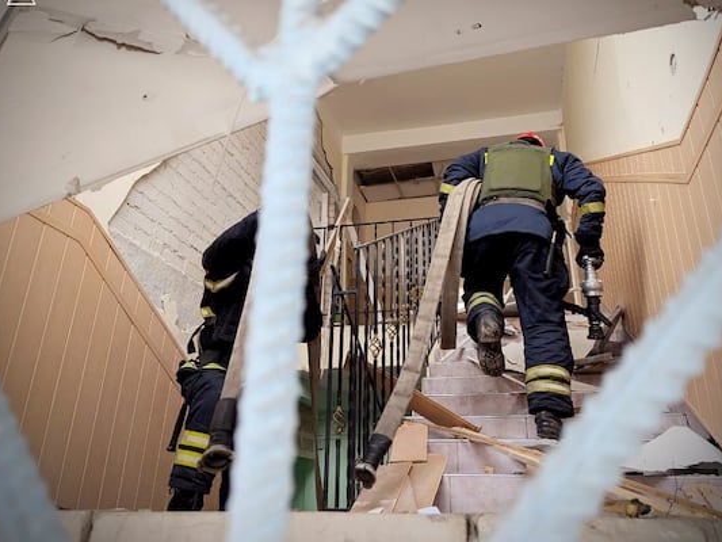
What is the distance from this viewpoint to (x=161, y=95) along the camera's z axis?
160 cm

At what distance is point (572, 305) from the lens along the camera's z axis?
10.3ft

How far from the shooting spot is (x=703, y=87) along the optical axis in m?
2.19

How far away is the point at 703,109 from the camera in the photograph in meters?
2.20

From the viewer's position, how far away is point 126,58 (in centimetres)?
146

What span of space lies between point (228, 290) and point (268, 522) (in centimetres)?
185

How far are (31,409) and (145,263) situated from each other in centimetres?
137

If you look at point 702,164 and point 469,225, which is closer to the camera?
point 702,164

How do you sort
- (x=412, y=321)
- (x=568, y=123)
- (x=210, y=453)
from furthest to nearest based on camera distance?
1. (x=568, y=123)
2. (x=412, y=321)
3. (x=210, y=453)

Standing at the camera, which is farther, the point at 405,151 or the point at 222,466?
the point at 405,151

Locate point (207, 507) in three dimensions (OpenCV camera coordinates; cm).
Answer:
(-111, 172, 403)

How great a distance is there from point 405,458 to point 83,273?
2.01 m

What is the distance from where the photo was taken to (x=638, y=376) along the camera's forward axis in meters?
0.46

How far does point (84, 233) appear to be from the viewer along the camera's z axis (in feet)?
9.98

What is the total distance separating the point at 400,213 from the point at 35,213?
7.99 meters

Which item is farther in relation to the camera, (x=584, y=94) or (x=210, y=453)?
(x=584, y=94)

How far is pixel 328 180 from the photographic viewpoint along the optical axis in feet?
25.0

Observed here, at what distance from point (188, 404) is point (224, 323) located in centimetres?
36

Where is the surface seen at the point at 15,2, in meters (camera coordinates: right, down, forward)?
(-0.71, -0.55, 1.15)

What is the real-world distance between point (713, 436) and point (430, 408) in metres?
1.10

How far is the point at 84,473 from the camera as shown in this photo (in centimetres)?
283

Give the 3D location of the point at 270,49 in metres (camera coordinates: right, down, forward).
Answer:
(-0.10, -0.24, 0.59)

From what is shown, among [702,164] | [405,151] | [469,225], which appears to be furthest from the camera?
[405,151]
